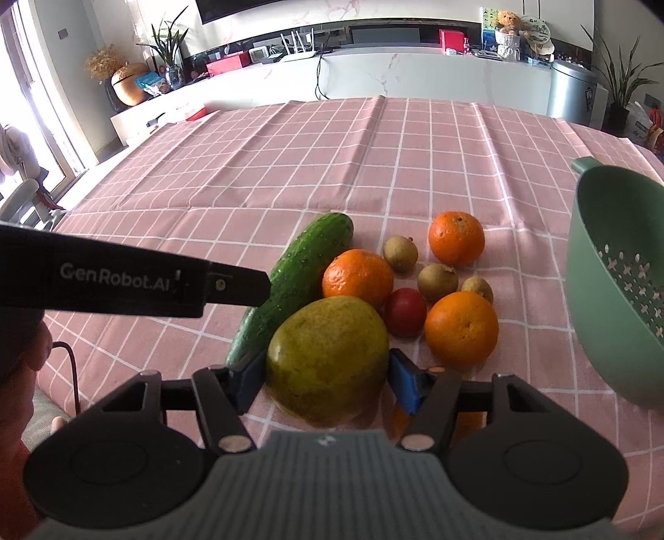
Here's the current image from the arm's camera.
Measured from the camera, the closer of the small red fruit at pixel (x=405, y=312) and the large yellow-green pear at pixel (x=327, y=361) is the large yellow-green pear.
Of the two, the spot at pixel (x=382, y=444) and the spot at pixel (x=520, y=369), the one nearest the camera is the spot at pixel (x=382, y=444).
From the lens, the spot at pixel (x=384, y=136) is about 380 mm away.
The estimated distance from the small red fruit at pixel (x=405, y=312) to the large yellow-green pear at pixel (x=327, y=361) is 79 mm.
